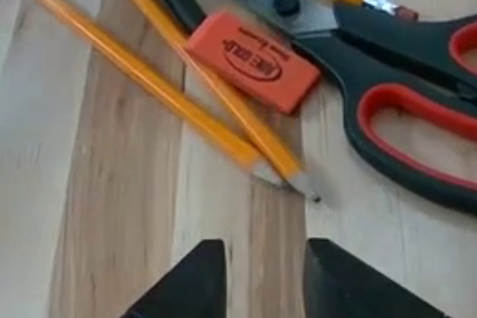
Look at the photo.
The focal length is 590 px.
How much is the width of the orange eraser at (251, 61)? Reply in plain English.
Roughly 0.8in.
What does the orange eraser at (251, 61) measure lengthwise? Reply in plain English.
My estimate is 1.9in.
Depth estimate for the scissors at (390, 55), please. Reply in plain English.
7.8in from the camera.
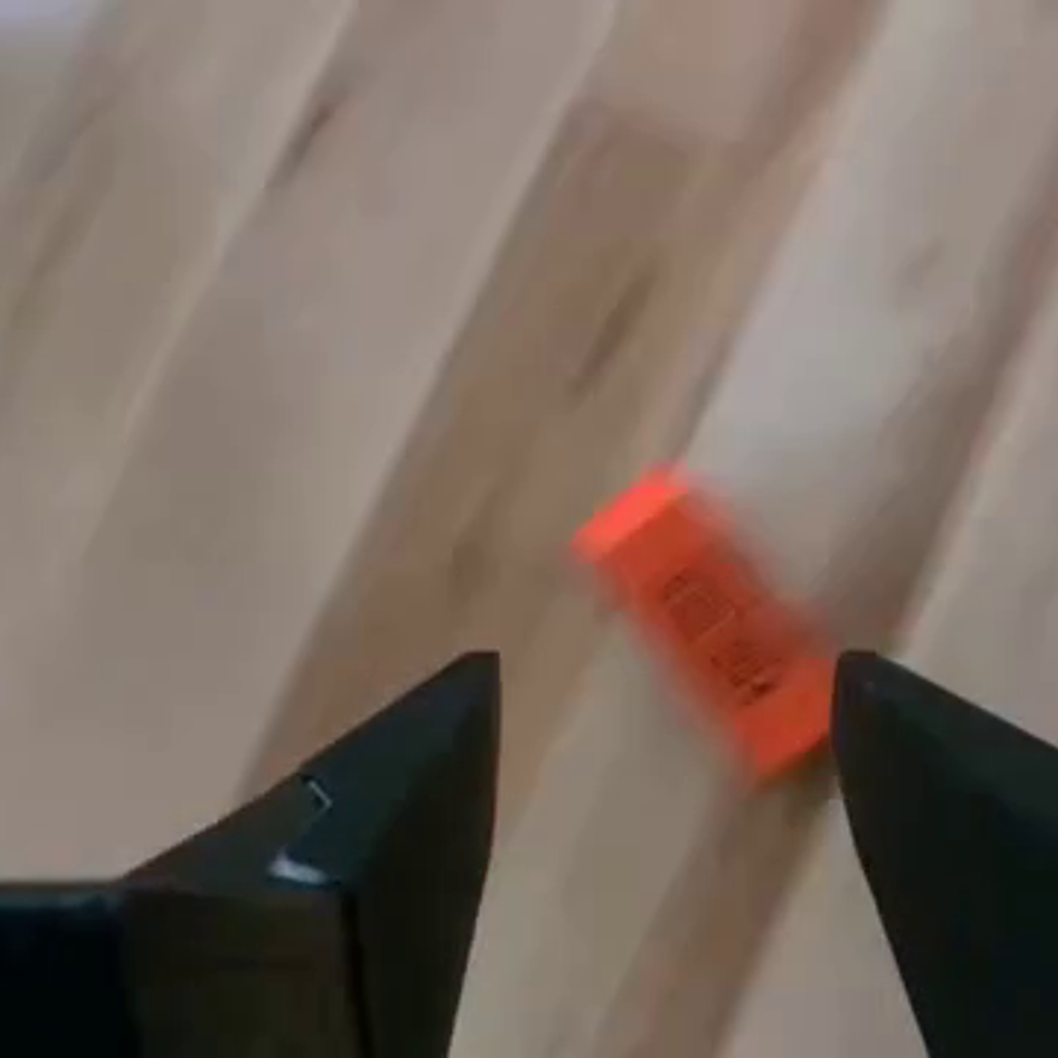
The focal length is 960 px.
Depth estimate for the orange eraser at (656, 542), please. Reply in plain English.
5.9in from the camera.
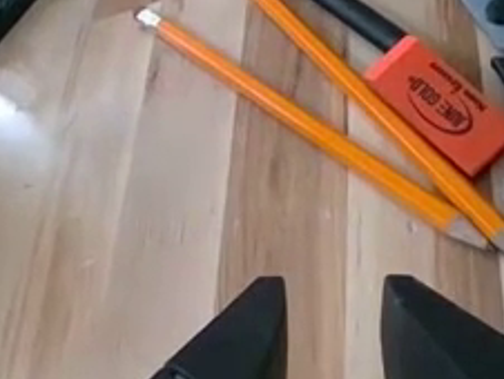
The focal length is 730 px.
Depth estimate for the orange eraser at (467, 128), please. Reply in plain English.
8.4in from the camera.
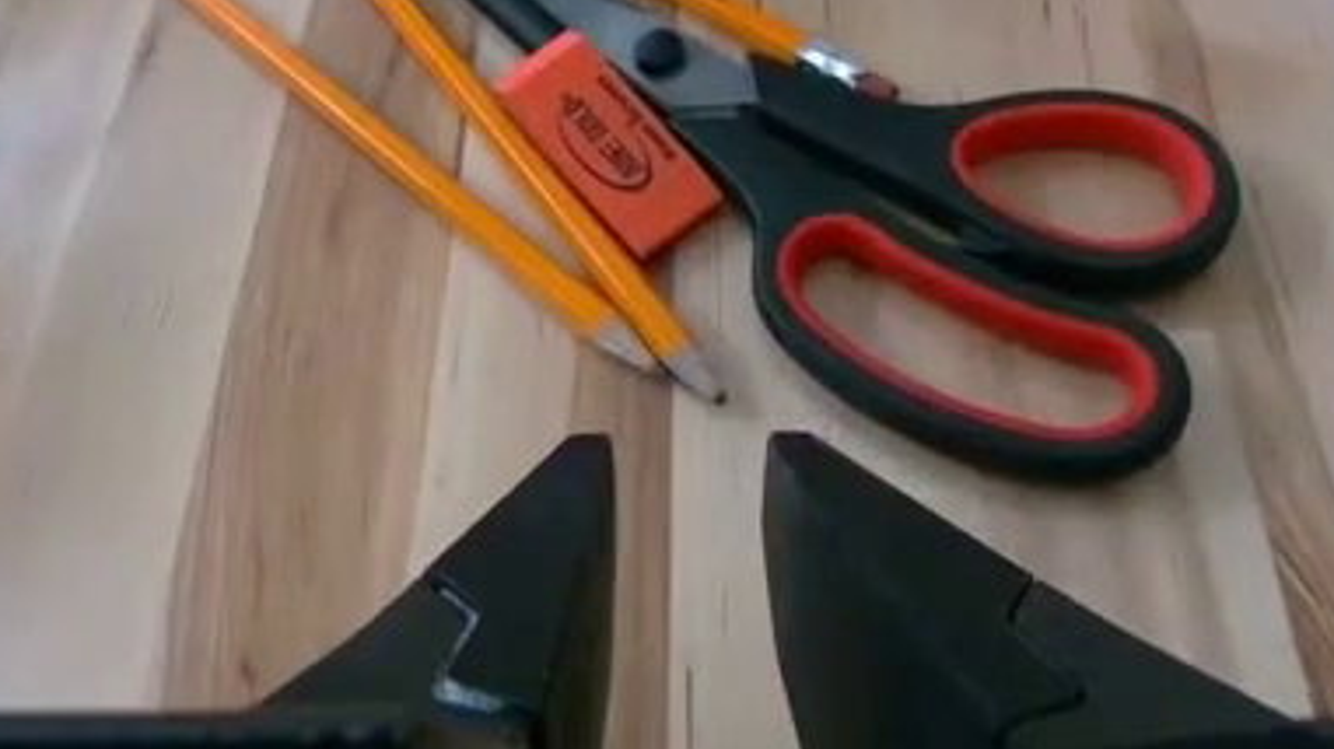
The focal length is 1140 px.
Depth estimate for the orange eraser at (610, 145), please. Reply in plain English.
8.5in from the camera.
